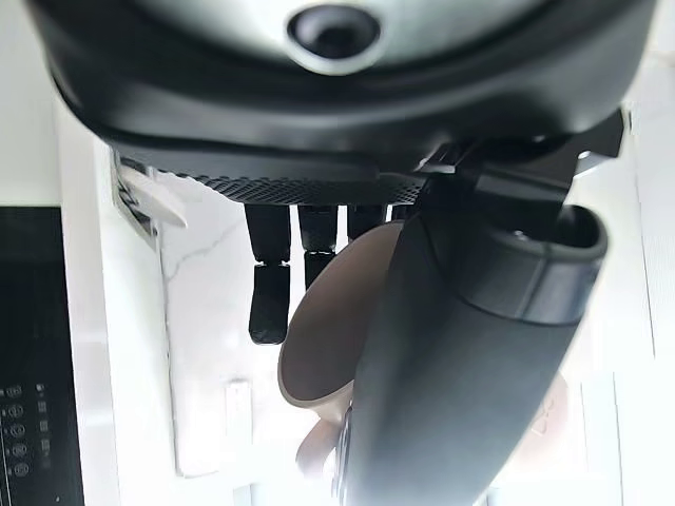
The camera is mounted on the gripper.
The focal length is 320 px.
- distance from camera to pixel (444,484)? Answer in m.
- Somewhere near 0.078m.
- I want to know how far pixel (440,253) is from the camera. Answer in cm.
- It's roughly 5.9cm from the lens.
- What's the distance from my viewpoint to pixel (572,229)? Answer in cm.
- Maybe 5.4cm.
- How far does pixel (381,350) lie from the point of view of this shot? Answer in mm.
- 73mm or so.
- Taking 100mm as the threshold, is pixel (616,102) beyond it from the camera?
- No
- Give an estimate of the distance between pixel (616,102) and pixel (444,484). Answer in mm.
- ~87mm
